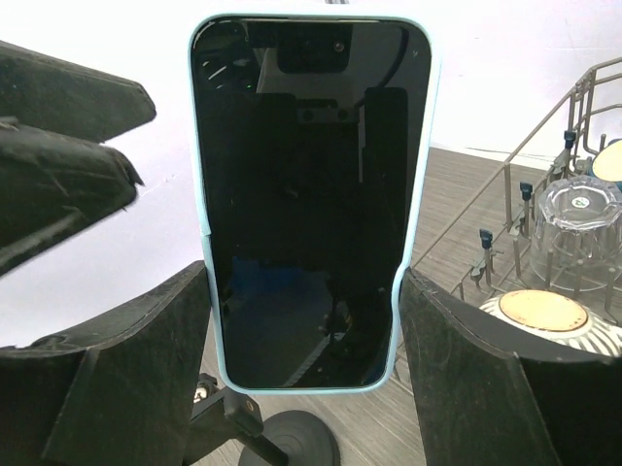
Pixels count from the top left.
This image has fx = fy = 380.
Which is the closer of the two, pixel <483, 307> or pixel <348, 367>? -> Pixel <348, 367>
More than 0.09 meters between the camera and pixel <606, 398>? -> No
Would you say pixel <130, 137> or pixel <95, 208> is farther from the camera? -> Pixel <130, 137>
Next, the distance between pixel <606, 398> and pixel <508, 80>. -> 0.634 meters
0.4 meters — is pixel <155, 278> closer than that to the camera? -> No
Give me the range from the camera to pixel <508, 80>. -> 0.570 meters
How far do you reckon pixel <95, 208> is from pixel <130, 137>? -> 0.553 meters
